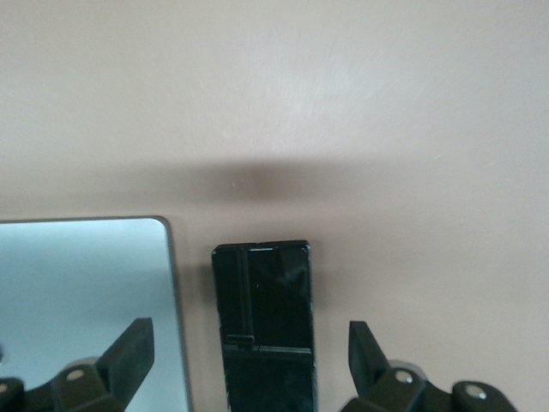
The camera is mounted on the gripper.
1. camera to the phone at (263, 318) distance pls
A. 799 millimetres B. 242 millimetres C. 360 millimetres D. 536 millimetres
B
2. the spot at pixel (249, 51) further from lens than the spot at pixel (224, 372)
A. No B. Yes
A
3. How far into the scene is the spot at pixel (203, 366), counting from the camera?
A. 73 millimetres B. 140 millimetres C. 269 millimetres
C
